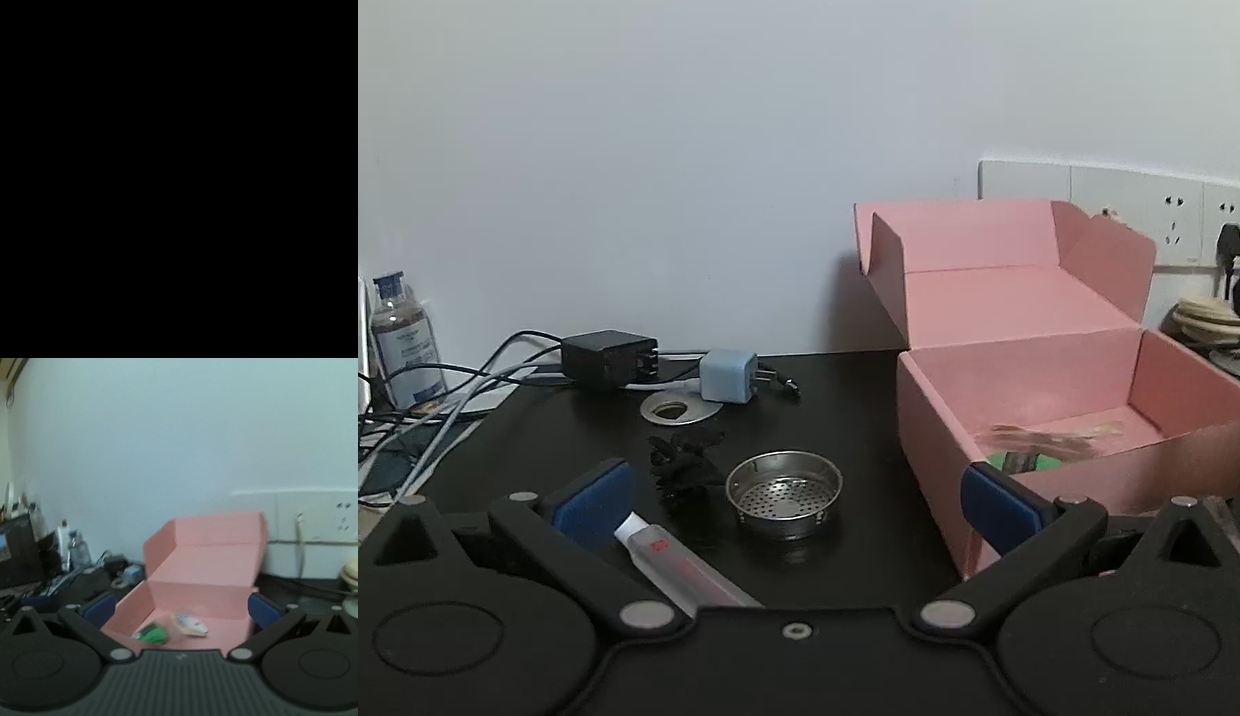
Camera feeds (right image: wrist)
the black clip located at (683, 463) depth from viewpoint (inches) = 9.4
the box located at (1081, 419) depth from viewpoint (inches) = 11.7
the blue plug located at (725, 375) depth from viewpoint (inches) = 13.4
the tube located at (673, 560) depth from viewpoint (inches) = 7.6
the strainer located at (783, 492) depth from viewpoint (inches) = 10.0
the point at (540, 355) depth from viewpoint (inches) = 17.0
